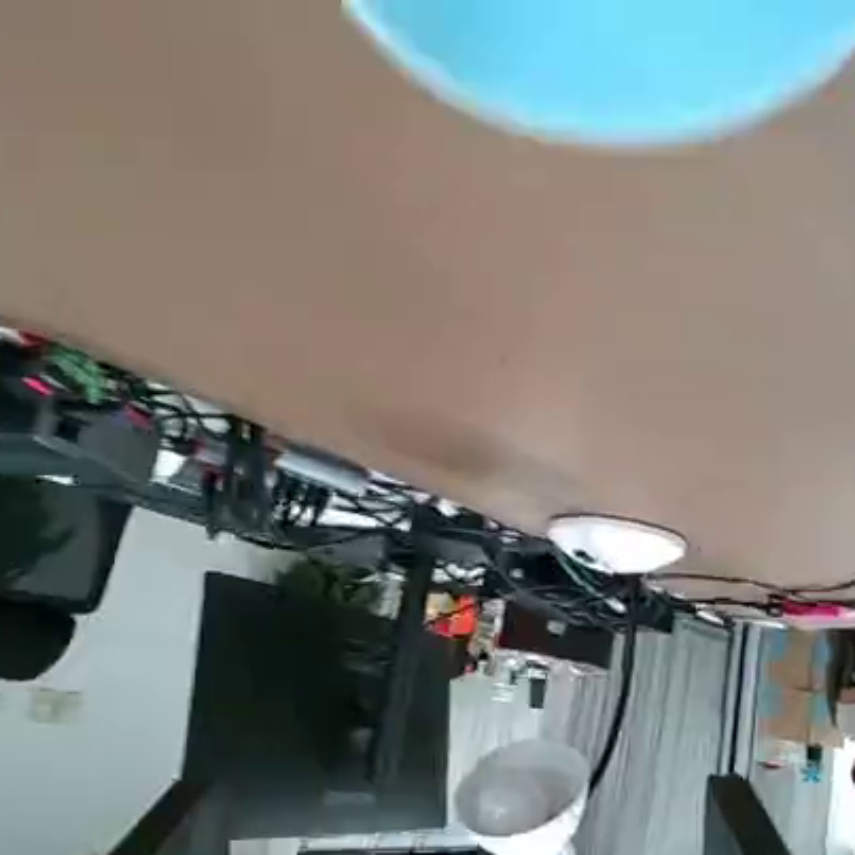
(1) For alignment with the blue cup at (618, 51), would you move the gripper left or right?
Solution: Right
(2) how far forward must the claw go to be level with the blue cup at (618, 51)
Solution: Roughly 3.5 inches
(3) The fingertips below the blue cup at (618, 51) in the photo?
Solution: Yes
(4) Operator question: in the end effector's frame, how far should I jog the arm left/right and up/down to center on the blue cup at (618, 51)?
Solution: Right by 1.4 inches, up by 6.6 inches
